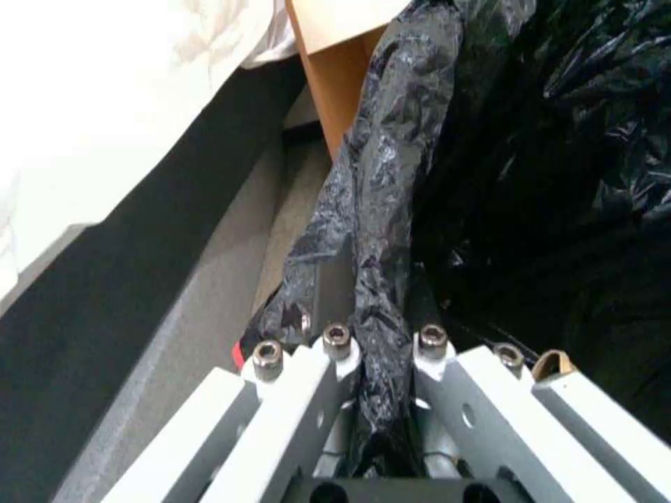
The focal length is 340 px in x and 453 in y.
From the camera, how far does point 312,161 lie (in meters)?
0.954

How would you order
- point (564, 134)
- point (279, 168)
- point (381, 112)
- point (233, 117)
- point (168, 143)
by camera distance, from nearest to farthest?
point (381, 112) → point (564, 134) → point (168, 143) → point (233, 117) → point (279, 168)

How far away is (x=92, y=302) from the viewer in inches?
12.46

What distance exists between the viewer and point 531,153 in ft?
0.613

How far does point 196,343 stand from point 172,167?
0.172 meters

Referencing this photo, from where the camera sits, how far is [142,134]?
0.322 metres

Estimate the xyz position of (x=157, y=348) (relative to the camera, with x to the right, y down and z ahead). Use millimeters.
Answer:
(-205, 80, 385)

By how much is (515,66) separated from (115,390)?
39.9cm

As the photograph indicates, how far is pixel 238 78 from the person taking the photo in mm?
532

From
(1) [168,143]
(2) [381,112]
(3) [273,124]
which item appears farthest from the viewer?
(3) [273,124]

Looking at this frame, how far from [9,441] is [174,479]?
31.0 cm

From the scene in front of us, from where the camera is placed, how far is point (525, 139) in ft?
0.600

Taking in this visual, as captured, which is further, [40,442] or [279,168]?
[279,168]

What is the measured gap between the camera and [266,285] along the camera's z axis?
68.1 centimetres

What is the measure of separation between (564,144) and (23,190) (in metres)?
0.358

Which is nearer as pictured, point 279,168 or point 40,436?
point 40,436

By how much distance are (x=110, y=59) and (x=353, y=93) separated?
49.0 centimetres

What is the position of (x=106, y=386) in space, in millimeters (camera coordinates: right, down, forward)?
(-229, 98, 333)

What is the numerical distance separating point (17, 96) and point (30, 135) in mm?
20

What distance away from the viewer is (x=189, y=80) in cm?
38.0

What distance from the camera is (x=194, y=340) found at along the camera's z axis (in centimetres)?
44.4

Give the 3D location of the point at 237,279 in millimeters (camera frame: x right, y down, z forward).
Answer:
(-169, 31, 575)

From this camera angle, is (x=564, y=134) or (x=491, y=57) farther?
(x=564, y=134)
